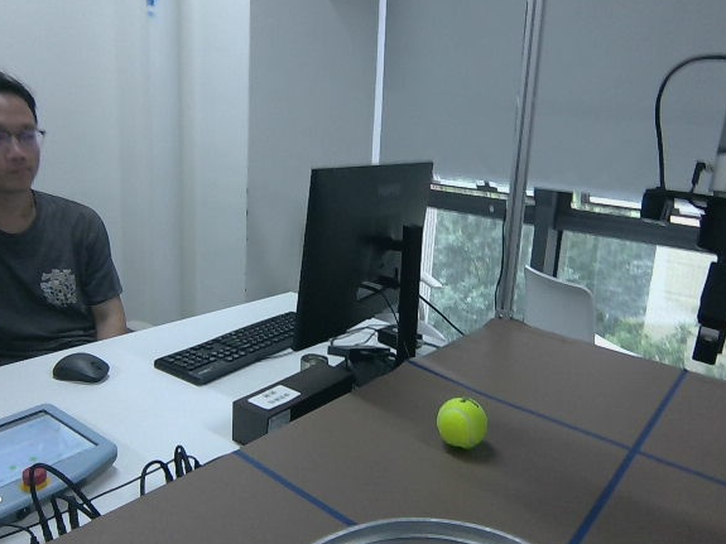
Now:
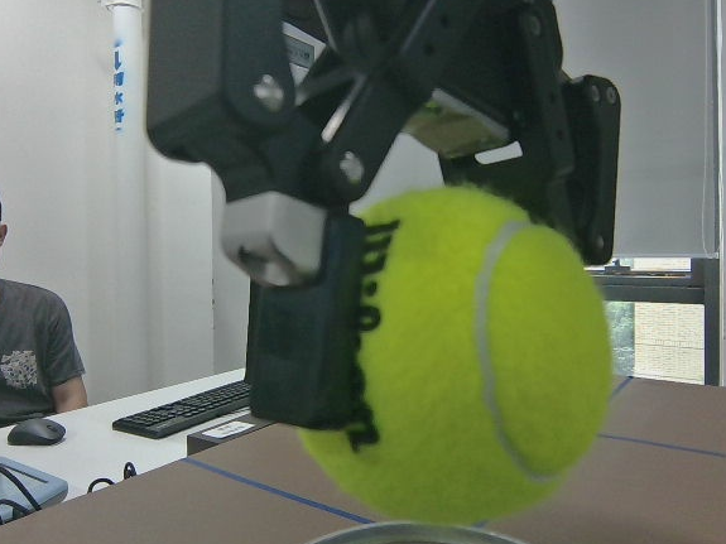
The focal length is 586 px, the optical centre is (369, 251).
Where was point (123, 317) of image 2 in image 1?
[155, 219]
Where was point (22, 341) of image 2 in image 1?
[61, 259]
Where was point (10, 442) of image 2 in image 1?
[55, 376]
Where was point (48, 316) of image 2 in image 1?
[86, 234]
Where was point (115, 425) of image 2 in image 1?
[157, 364]
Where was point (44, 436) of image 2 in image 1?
[89, 374]
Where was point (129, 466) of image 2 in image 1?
[179, 449]
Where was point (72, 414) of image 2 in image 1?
[113, 343]
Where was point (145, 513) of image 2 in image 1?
[205, 531]
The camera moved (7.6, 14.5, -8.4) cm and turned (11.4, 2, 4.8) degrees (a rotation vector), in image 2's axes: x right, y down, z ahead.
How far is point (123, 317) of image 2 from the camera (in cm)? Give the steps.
Match in image 1: (155, 219)
Lens distortion: small
With the camera's turn undone = (155, 219) rotated by (-11.4, -2, -4.8) degrees = (132, 356)
Disparity in y = 356 - 317 = 39 px
Pixels from centre = 356 - 251 = 105 px
Depth = (focal length × move down - pixels from centre × move ahead) / disparity = (586 × 14.5 - 105 × (-8.4)) / 39 = (8497 - (-882)) / 39 = 9379 / 39 = 240.5 cm
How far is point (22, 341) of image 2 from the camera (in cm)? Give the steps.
Match in image 1: (61, 259)
Lens distortion: small
With the camera's turn undone = (61, 259) rotated by (-11.4, -2, -4.8) degrees = (32, 407)
Disparity in y = 407 - 341 = 66 px
Pixels from centre = 407 - 251 = 156 px
Depth = (focal length × move down - pixels from centre × move ahead) / disparity = (586 × 14.5 - 156 × (-8.4)) / 66 = (8497 - (-1310.4)) / 66 = 9807.4 / 66 = 148.6 cm
